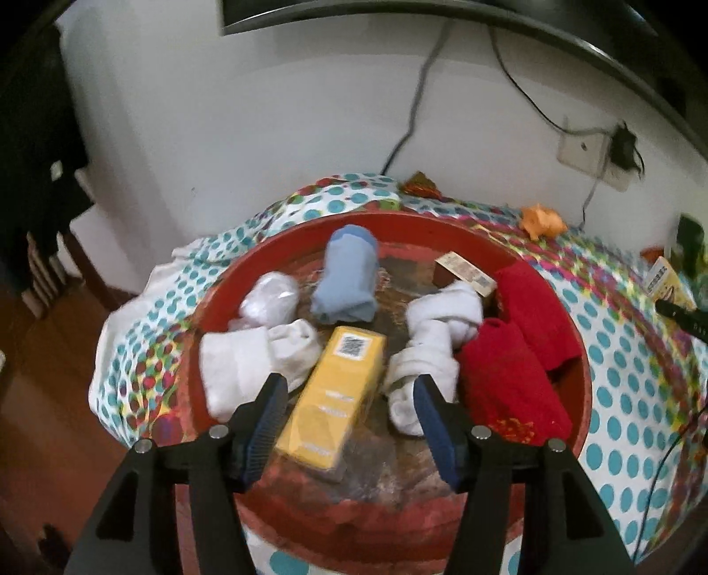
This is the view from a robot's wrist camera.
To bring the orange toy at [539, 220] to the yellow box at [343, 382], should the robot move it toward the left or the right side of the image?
Left.

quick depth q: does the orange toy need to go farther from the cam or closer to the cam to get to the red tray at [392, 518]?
Closer.

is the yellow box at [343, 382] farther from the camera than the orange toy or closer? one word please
Closer.

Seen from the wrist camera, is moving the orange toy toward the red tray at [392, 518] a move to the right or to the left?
Left.

